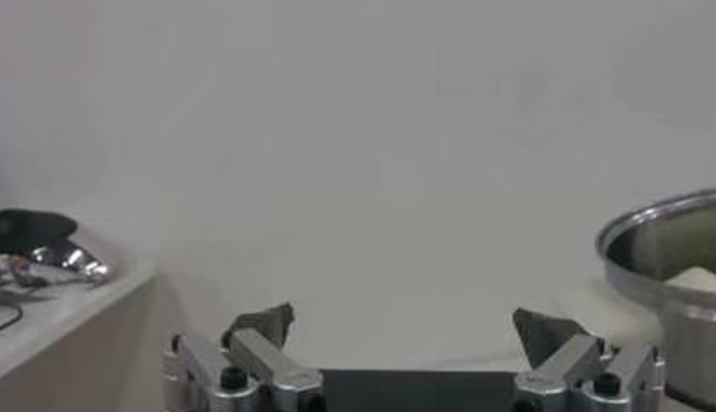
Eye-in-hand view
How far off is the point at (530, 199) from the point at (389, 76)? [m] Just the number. 0.238
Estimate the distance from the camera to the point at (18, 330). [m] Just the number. 0.593
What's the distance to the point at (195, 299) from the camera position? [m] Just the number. 0.801
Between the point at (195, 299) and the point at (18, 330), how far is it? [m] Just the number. 0.240
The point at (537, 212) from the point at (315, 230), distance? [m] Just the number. 0.291
